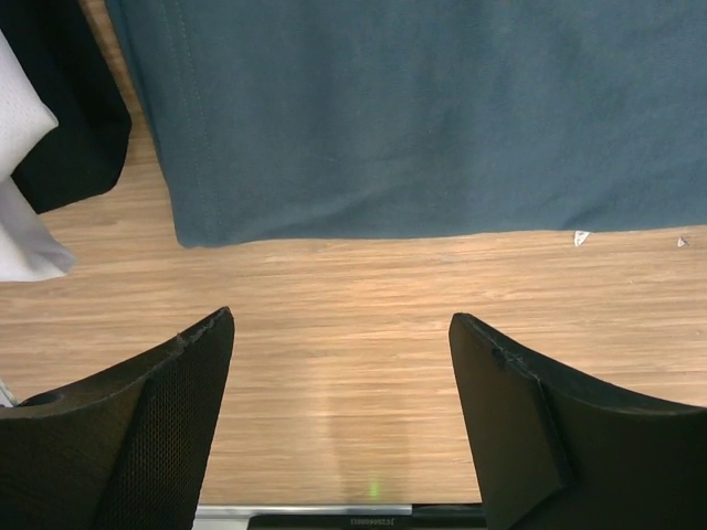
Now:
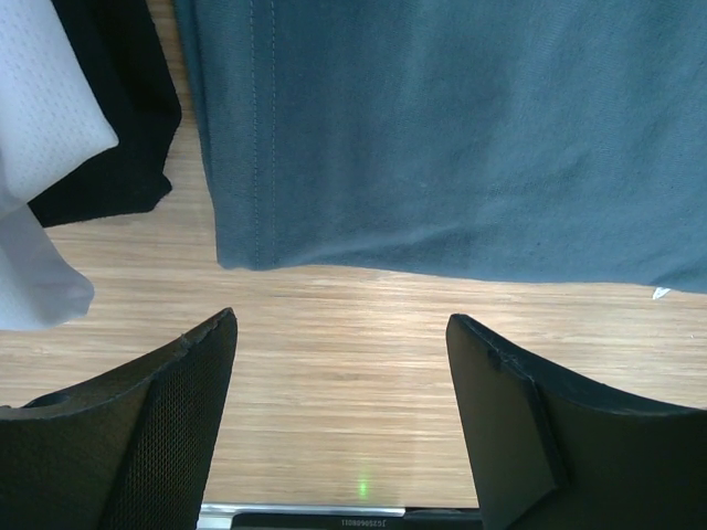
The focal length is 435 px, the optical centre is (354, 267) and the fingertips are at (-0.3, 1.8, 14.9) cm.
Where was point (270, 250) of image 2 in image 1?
[218, 229]
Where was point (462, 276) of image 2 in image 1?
[385, 238]
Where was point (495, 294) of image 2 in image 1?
[426, 255]
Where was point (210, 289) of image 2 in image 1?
[185, 275]
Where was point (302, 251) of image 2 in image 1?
[244, 228]
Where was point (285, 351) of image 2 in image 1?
[258, 331]
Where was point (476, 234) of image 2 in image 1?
[385, 197]
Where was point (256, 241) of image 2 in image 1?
[206, 221]
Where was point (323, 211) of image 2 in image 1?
[255, 192]
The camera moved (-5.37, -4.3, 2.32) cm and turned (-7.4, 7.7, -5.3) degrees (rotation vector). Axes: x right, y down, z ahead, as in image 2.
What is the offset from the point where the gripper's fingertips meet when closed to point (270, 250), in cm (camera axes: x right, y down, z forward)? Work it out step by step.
In image 1: (218, 229)
Lens distortion: small
Corrected for the turn = (218, 229) rotated by (7.4, -7.7, 5.3) degrees = (154, 151)
Shift in x = 154 − 270 = -116 px
Pixels from centre = 154 − 354 = -200 px
Depth = (focal length × move right − pixels from centre × move ahead) ÷ shift = (435 × (-5.37) − (-200) × 2.32) ÷ (-116) = (-2335.95 − (-464)) ÷ (-116) = -1871.95 ÷ (-116) = 16.1 cm
Right of the camera = (x − centre x) × depth ÷ focal length = (270 − 354) × 16.1 ÷ 435 = -3.1 cm
Down from the camera = (y − centre y) × depth ÷ focal length = (250 − 267) × 16.1 ÷ 435 = -0.6 cm
From the fingertips = (right, down, depth) − fingertips = (-3.1, -0.6, 16.1) − (-0.3, 1.8, 14.9) = (-2.8, -2.4, 1.2) cm
Would the fingertips close on that exact spot? no
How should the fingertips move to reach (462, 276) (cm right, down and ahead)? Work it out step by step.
In image 1: (385, 238)
Lens distortion: small
Corrected for the turn = (385, 238) rotated by (7.4, -7.7, 5.3) degrees = (332, 181)
Shift in x = 332 − 462 = -130 px
Pixels from centre = 332 − 354 = -22 px
Depth = (focal length × move right − pixels from centre × move ahead) ÷ shift = (435 × (-5.37) − (-22) × 2.32) ÷ (-130) = (-2335.95 − (-51.04)) ÷ (-130) = -2284.91 ÷ (-130) = 17.6 cm
Right of the camera = (x − centre x) × depth ÷ focal length = (462 − 354) × 17.6 ÷ 435 = 4.4 cm
Down from the camera = (y − centre y) × depth ÷ focal length = (276 − 267) × 17.6 ÷ 435 = 0.4 cm
From the fingertips = (right, down, depth) − fingertips = (4.4, 0.4, 17.6) − (-0.3, 1.8, 14.9) = (4.7, -1.4, 2.7) cm
Would the fingertips close on that exact spot? no
